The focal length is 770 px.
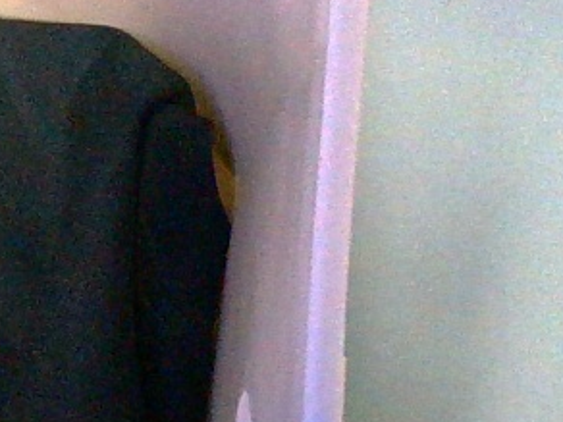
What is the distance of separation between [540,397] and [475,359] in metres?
0.033

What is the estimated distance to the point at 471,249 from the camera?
1.185ft

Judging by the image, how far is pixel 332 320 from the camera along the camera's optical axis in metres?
0.069

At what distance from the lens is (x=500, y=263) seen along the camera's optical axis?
1.186ft

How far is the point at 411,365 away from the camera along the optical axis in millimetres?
347

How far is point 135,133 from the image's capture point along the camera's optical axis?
190 millimetres

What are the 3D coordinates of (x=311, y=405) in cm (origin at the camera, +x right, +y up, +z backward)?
(0.3, -1.8, -6.9)

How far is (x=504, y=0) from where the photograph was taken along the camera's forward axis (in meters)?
0.390

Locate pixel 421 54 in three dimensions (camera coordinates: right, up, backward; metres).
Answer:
(0.063, 0.071, -0.379)

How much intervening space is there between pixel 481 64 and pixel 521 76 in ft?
0.064

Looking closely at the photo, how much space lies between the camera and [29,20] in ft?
0.671

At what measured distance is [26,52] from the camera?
199 millimetres

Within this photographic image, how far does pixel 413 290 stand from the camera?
35.4 centimetres

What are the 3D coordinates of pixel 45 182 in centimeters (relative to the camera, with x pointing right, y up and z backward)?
(-6.0, 0.8, -19.2)
